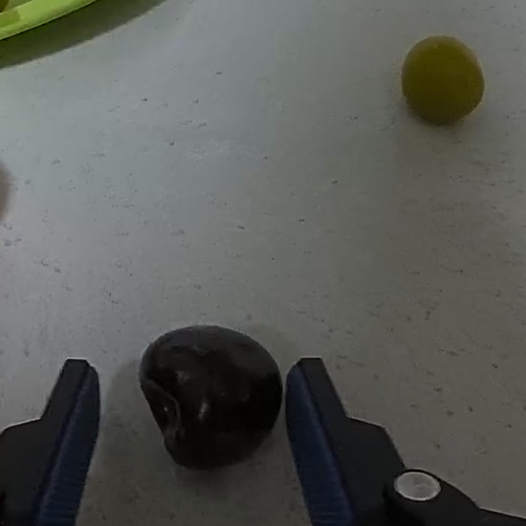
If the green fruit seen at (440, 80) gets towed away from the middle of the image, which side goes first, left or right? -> right
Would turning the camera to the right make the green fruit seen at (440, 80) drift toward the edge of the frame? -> no
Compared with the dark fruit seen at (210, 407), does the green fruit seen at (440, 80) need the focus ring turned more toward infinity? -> yes
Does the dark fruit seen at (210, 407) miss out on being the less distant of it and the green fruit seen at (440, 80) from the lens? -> no
